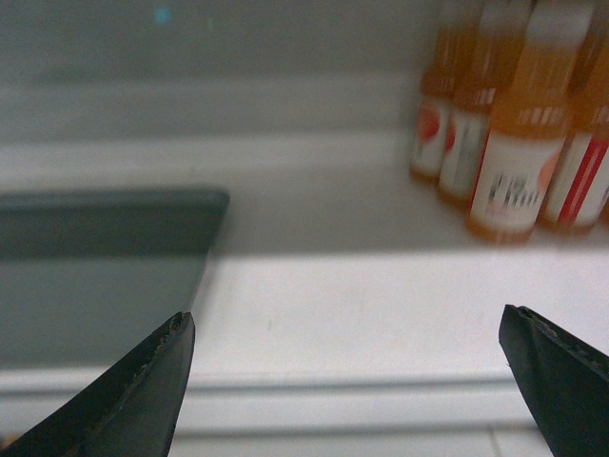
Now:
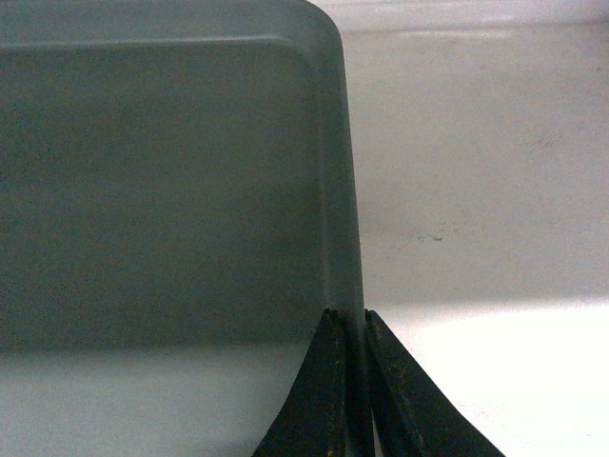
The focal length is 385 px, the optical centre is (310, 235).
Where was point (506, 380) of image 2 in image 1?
[286, 279]
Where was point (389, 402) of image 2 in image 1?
on the gripper
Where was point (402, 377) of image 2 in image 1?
on the gripper
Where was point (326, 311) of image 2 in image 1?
on the gripper
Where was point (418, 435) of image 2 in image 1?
on the gripper
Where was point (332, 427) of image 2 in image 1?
on the gripper
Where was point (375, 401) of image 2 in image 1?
on the gripper
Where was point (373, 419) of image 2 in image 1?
on the gripper
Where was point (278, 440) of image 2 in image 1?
on the gripper
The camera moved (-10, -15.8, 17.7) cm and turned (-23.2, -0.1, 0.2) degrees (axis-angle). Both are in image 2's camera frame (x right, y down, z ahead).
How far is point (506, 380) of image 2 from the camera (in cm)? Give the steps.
In image 1: (286, 279)
Lens distortion: small
Without the rotation = (286, 279) rotated by (23.2, 0.1, -0.2) degrees = (286, 120)
Parallax in y = 120 - 380 = -260 px
Pixels from centre = 120 - 235 = -115 px
Depth = (focal length * move down - pixels from centre * move ahead) / parallax = (385 * (-15.8) - (-115) * 17.7) / (-260) = (-6083 - (-2035.5)) / (-260) = -4047.5 / (-260) = 15.6 cm
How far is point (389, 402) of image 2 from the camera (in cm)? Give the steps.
In image 1: it moves with the camera, so can't triangulate
Estimated depth: about 6.9 cm
